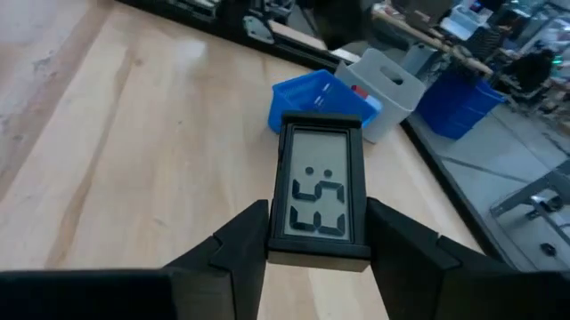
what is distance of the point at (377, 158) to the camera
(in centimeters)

45.7

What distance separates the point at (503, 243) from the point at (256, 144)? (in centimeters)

254.1

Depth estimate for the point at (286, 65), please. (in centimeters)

54.2

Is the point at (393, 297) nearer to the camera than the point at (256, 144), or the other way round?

point at (393, 297)

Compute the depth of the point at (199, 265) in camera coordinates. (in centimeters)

5.9

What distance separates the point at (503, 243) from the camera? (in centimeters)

215.2

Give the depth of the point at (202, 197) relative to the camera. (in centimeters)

26.8

